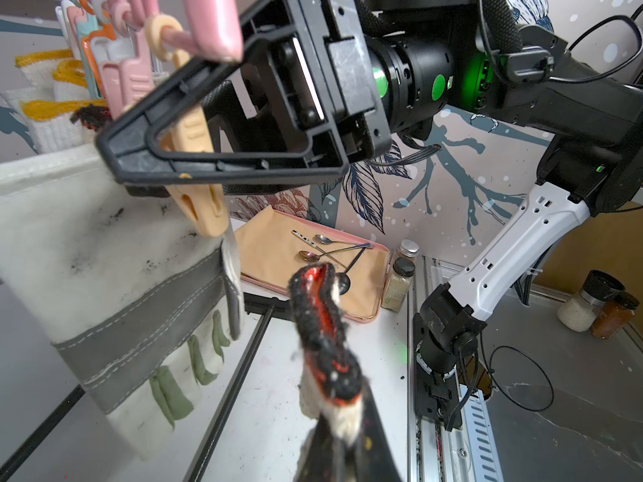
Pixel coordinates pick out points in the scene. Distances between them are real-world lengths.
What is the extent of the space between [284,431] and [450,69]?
0.424 meters

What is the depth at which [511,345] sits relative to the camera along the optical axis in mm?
534

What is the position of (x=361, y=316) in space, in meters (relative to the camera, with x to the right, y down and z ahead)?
(0.081, 0.140, 0.538)

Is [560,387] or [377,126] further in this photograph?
[560,387]

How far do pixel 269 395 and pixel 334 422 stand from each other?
0.385 metres

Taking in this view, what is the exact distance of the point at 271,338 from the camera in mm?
486

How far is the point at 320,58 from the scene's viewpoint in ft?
0.328

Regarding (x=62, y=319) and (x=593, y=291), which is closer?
(x=62, y=319)

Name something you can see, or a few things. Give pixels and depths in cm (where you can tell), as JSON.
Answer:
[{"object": "knit glove", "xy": [318, 317]}, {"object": "peach clothespin", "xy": [199, 200]}, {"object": "pink hanger", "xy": [213, 29]}, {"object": "clipped canvas glove", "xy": [84, 258], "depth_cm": 16.1}]

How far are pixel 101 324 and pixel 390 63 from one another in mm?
226

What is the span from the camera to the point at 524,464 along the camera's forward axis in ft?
1.215

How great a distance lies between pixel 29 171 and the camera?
0.429 feet

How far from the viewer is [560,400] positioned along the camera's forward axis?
451mm

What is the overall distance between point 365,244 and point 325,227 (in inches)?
4.81

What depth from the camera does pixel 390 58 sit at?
5.64 inches

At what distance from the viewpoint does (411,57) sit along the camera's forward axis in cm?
15.1

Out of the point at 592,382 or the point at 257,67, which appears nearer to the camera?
the point at 257,67

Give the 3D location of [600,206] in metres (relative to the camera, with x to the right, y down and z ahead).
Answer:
(0.330, -0.039, 0.292)
